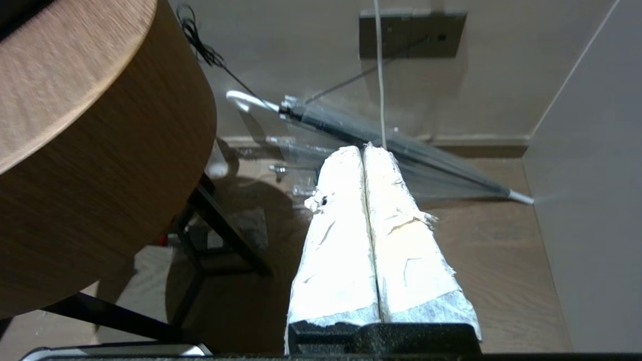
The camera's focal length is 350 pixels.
Prompt: What's the distance to pixel (568, 92) from the camera position?
Response: 659 mm

Prompt: Depth estimate for pixel (514, 297), please.
Response: 727 mm

Prompt: how much behind pixel (246, 340) is pixel (275, 151)
Response: 229 mm

Prompt: Which is further off, pixel (261, 81) or pixel (201, 79)?
Response: pixel (261, 81)

